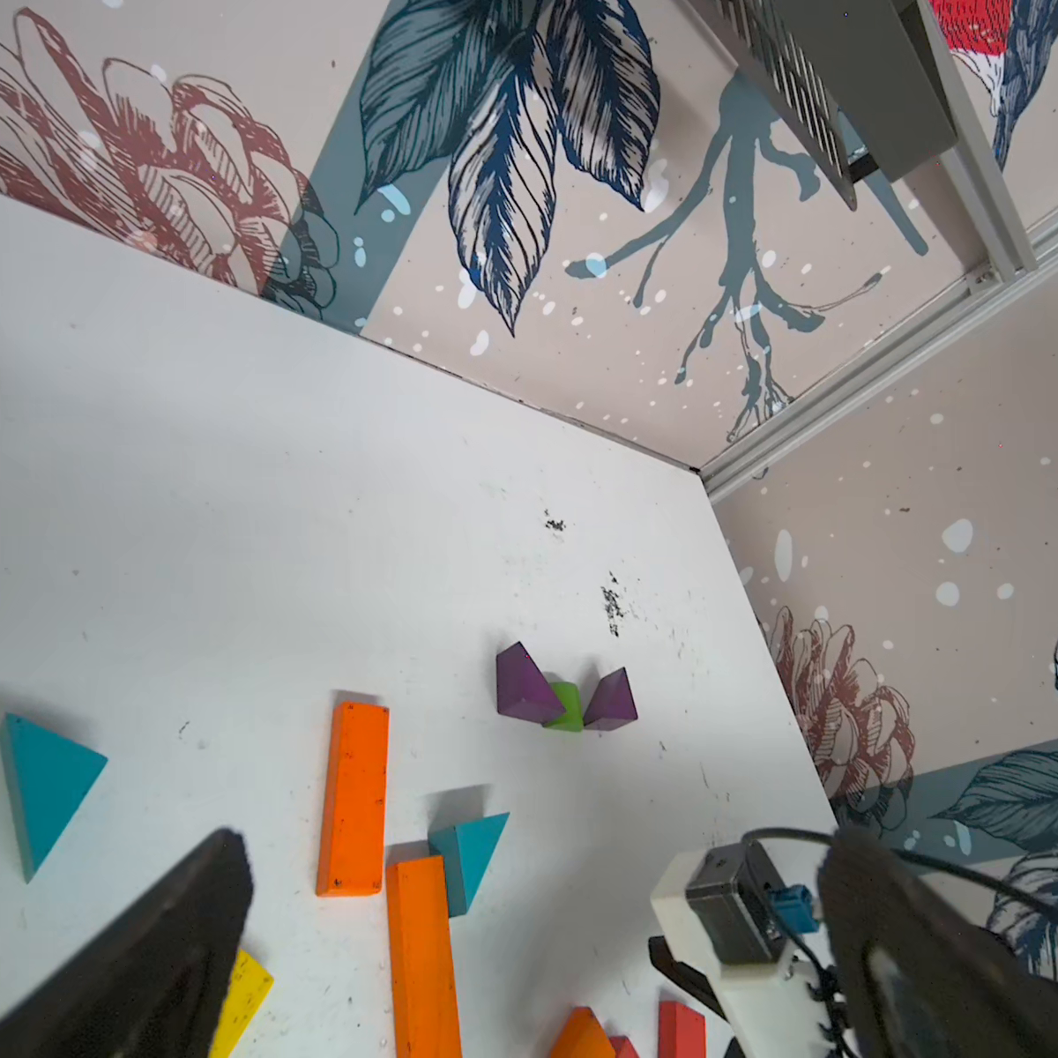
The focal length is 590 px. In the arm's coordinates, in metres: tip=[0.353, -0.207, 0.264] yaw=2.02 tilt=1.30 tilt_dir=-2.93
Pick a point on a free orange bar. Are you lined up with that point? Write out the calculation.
Free orange bar: pixel (352, 843)
Spot straight below the gripper: (131, 1004)
Gap right in the picture: about 0.073 m
Gap up in the picture: about 0.065 m
Picture right, in the arm's axes = (cos(yaw), sin(yaw)) = (cos(2.02), sin(2.02)) = (-0.434, 0.901)
Picture up, in the arm's axes = (-sin(yaw), cos(yaw)) = (-0.901, -0.434)
Move = gap right * picture right + gap up * picture up = 0.073 * (-0.434, 0.901) + 0.065 * (-0.901, -0.434) = (-0.090, 0.038) m
Goal = tip + move = (0.353, -0.207) + (-0.090, 0.038) = (0.263, -0.169) m
Length of the move = sqrt((-0.090)^2 + 0.038^2) = 0.098 m
Lined up (within 0.02 m)? 0.098 >= 0.02, so no
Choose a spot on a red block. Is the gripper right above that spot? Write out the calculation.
Red block: pixel (681, 1023)
Spot straight below the gripper: (131, 1004)
Gap right in the picture: about 0.317 m
Gap up in the picture: about 0.007 m, after correcting for the viewing angle (in raw pixels, the point is below the landing spot)
Picture right, in the arm's axes = (cos(yaw), sin(yaw)) = (cos(2.02), sin(2.02)) = (-0.434, 0.901)
Picture up, in the arm's axes = (-sin(yaw), cos(yaw)) = (-0.901, -0.434)
Move = gap right * picture right + gap up * picture up = 0.317 * (-0.434, 0.901) + 0.007 * (-0.901, -0.434) = (-0.144, 0.283) m
Goal = tip + move = (0.353, -0.207) + (-0.144, 0.283) = (0.209, 0.076) m
Length of the move = sqrt((-0.144)^2 + 0.283^2) = 0.318 m
Lined up (within 0.02 m)? 0.318 >= 0.02, so no
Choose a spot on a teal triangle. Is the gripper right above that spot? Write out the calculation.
Teal triangle: pixel (52, 765)
Spot straight below the gripper: (131, 1004)
Gap right in the picture: about -0.062 m
Gap up in the picture: about 0.063 m
Picture right, in the arm's axes = (cos(yaw), sin(yaw)) = (cos(2.02), sin(2.02)) = (-0.434, 0.901)
Picture up, in the arm's axes = (-sin(yaw), cos(yaw)) = (-0.901, -0.434)
Move = gap right * picture right + gap up * picture up = -0.062 * (-0.434, 0.901) + 0.063 * (-0.901, -0.434) = (-0.030, -0.083) m
Goal = tip + move = (0.353, -0.207) + (-0.030, -0.083) = (0.323, -0.290) m
Length of the move = sqrt((-0.030)^2 + (-0.083)^2) = 0.088 m
Lined up (within 0.02 m)? 0.088 >= 0.02, so no
